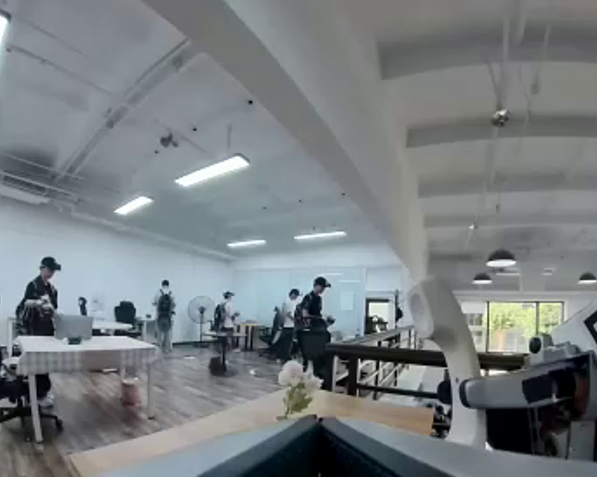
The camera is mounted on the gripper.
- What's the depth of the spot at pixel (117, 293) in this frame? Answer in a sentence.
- I'd say 5.1 m.
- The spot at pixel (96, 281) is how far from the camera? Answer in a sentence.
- Its depth is about 4.8 m.
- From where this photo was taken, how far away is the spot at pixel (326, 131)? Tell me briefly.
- Close to 1.4 m.
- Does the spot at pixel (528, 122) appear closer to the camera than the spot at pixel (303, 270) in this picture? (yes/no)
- yes
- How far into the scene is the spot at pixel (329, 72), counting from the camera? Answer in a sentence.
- The spot at pixel (329, 72) sits about 1.5 m away.
